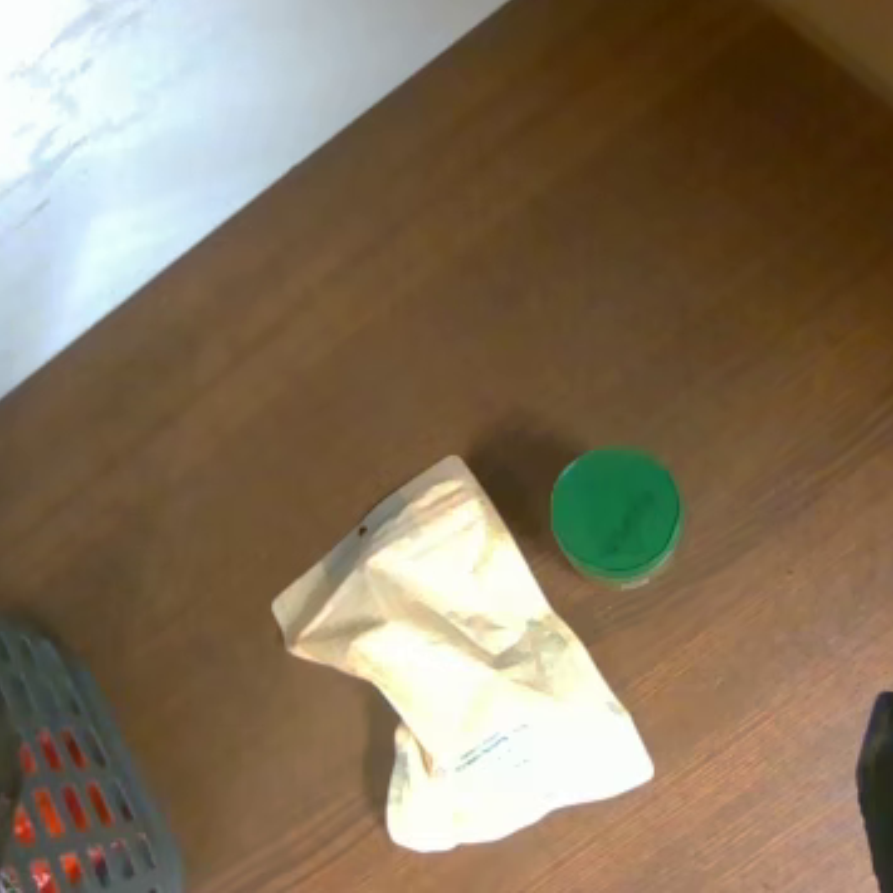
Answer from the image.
> What translation, in inches, carries the fingertip point onto the white pouch? Express it along the camera axes: x right, y down, z forward.
(-0.7, 2.5, 14.8)
> Give the green-lidded jar's location relative to the fingertip point as (x, y, z) in inches; axes follow the camera with x right, y down, z forward.
(3.5, -0.1, 12.6)
